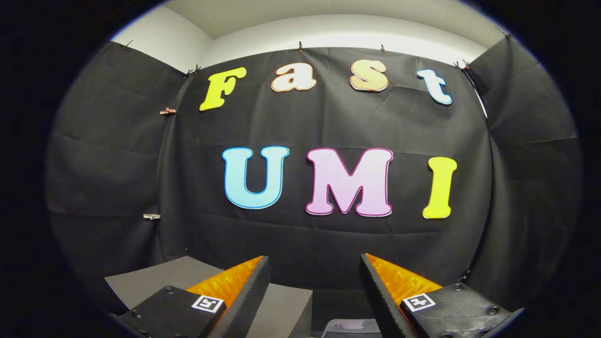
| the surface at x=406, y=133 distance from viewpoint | 729 mm. |
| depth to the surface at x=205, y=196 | 896 mm. |
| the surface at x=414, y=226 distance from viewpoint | 659 mm. |
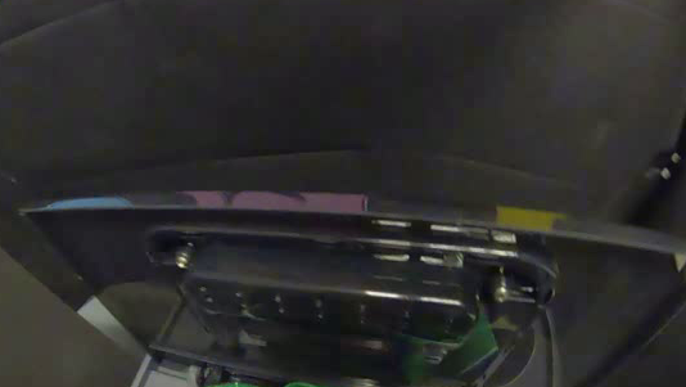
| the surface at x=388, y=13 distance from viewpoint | 538 mm. |
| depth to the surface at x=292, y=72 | 604 mm. |
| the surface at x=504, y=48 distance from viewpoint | 565 mm. |
